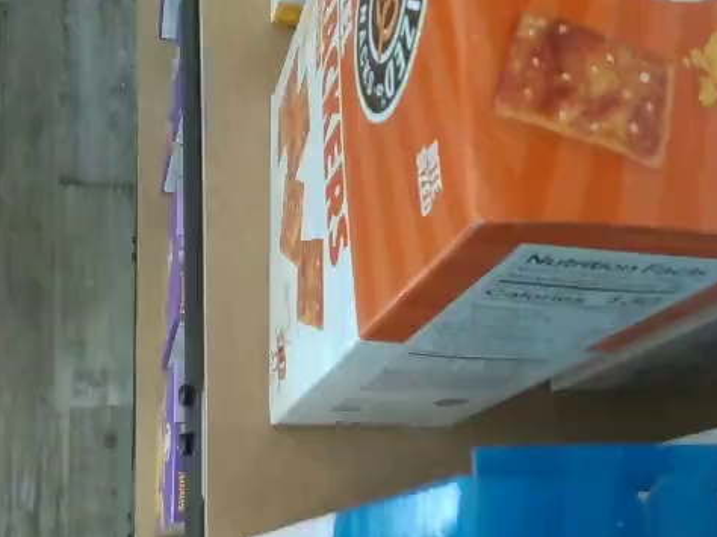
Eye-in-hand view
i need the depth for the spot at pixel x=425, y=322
Depth: 21.1 centimeters.

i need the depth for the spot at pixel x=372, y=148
Depth: 21.6 centimeters.

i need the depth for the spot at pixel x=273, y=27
Depth: 40.2 centimeters.

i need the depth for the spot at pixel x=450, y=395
Depth: 29.1 centimeters.

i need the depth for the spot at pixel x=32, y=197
Depth: 109.0 centimeters.

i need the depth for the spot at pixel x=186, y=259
Depth: 41.6 centimeters.

